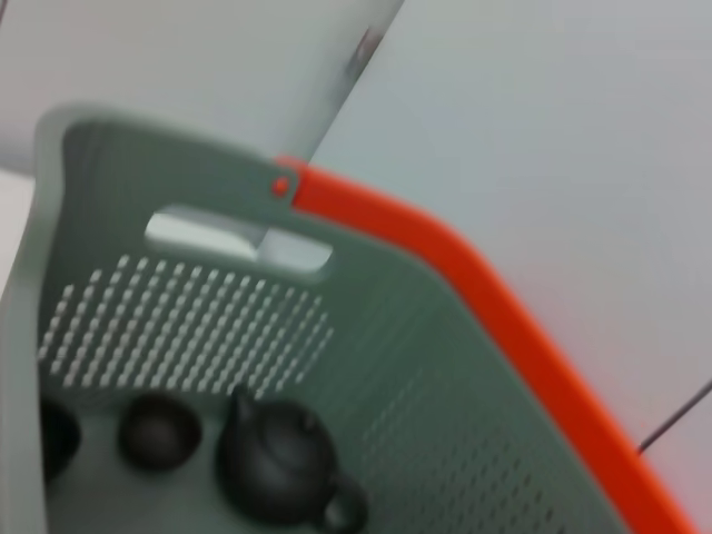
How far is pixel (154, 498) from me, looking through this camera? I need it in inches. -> 14.6
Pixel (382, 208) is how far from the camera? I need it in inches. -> 15.0
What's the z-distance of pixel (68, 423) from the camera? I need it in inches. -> 13.9
